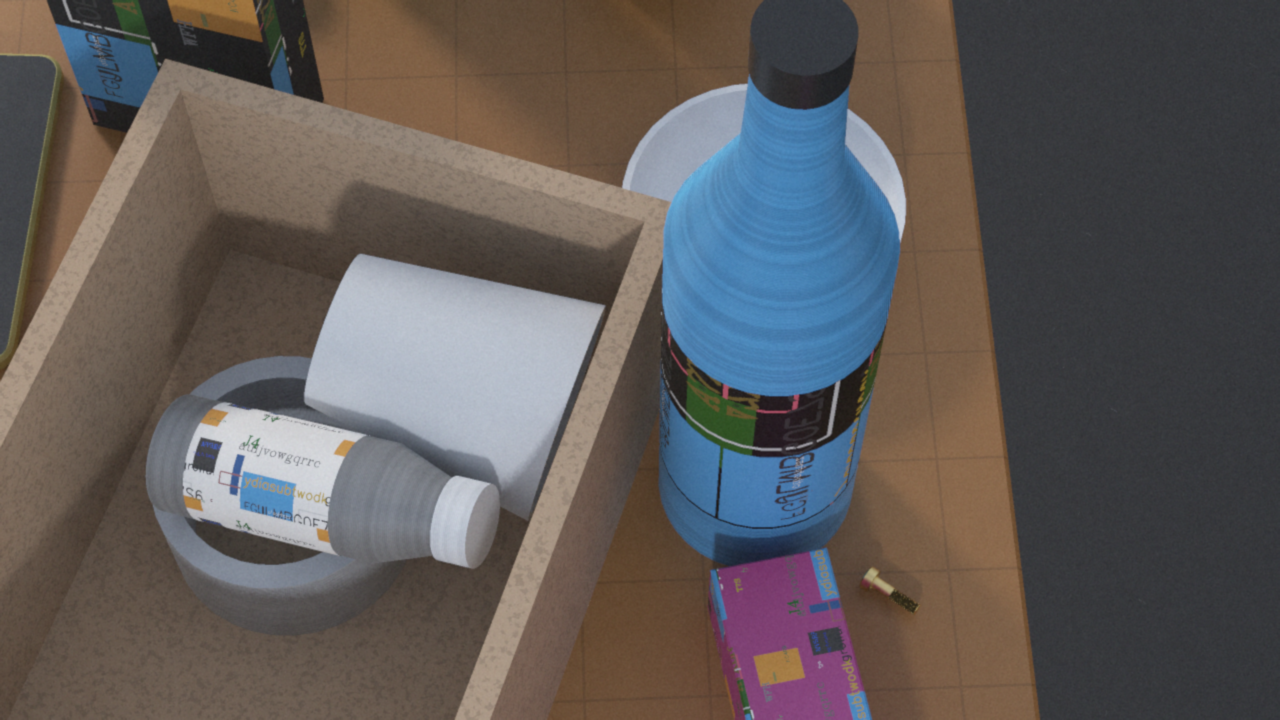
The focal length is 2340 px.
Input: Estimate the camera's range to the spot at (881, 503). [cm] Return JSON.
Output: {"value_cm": 91.0}
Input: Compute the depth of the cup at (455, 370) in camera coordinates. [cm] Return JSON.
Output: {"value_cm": 81.2}
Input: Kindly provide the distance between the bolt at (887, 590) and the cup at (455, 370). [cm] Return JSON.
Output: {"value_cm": 19.3}
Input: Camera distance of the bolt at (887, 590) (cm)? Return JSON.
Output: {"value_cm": 88.6}
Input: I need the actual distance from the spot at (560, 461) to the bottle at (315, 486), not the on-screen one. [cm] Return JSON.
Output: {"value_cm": 8.8}
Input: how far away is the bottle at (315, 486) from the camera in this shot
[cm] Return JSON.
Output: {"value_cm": 80.5}
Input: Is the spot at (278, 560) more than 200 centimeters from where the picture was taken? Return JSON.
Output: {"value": false}
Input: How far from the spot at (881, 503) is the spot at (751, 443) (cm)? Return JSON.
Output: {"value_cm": 12.8}
